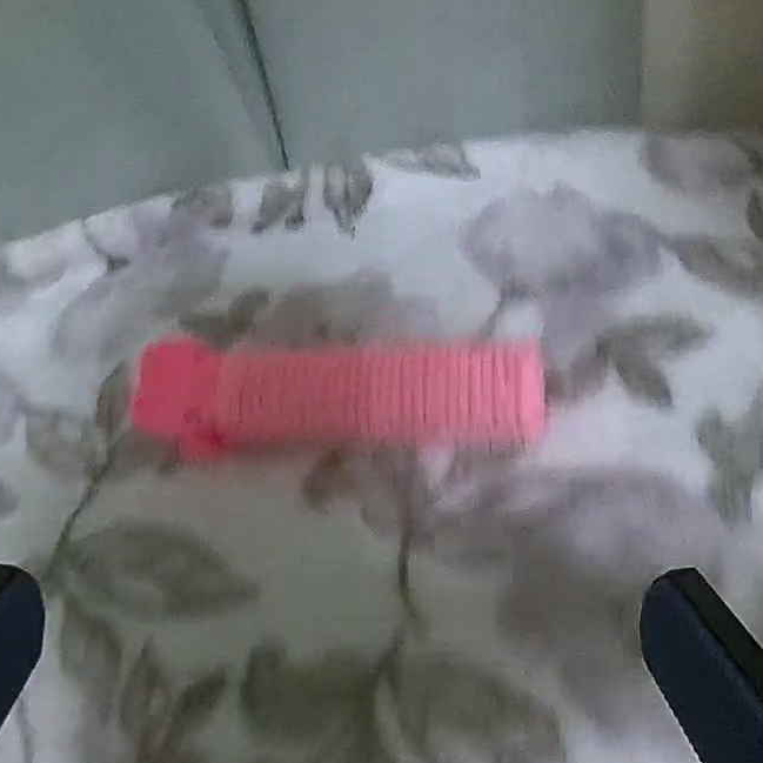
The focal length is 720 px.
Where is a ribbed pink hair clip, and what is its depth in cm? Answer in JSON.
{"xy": [341, 397], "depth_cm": 17.7}
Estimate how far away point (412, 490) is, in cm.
17.9
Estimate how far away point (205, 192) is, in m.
0.252
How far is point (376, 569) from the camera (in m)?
0.169
